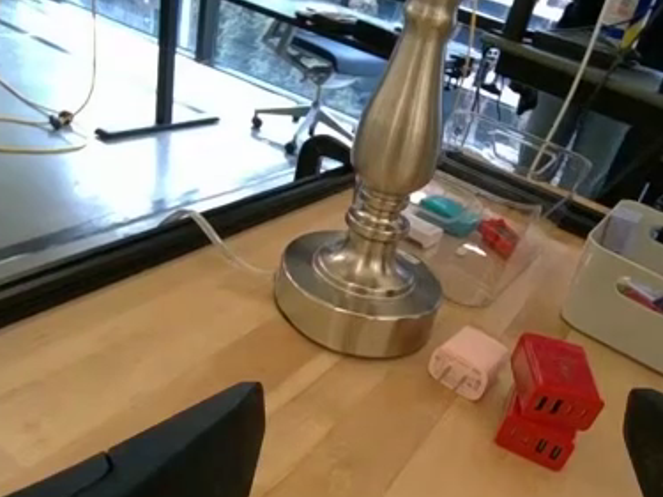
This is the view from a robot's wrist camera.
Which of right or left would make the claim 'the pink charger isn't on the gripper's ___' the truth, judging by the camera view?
left
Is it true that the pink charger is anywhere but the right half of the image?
no
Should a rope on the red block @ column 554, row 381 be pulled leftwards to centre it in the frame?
yes
